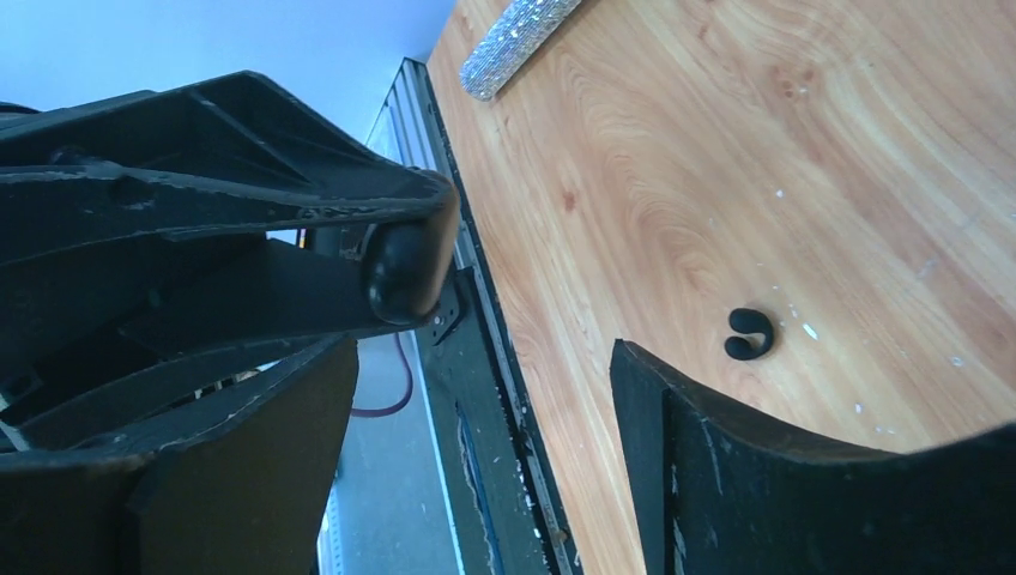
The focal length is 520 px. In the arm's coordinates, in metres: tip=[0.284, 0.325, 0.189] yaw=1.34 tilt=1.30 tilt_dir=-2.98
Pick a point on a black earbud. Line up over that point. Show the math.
Black earbud: at (749, 322)
Going straight down, the gripper lands at: (784, 366)
Error right in the image ≈ -0.010 m
Error up in the image ≈ 0.022 m
Image right, in the arm's axes = (cos(yaw), sin(yaw)) = (cos(1.34), sin(1.34)) = (0.229, 0.973)
Image up, in the arm's axes = (-sin(yaw), cos(yaw)) = (-0.973, 0.229)
Move = error right × image right + error up × image up = -0.010 × (0.229, 0.973) + 0.022 × (-0.973, 0.229) = (-0.024, -0.005) m
New position = tip + move = (0.284, 0.325) + (-0.024, -0.005) = (0.260, 0.320) m
Length of the move = √((-0.024)² + (-0.005)²) = 0.025 m
Already lined up (within 0.02 m)? 0.025 ≥ 0.02, so no
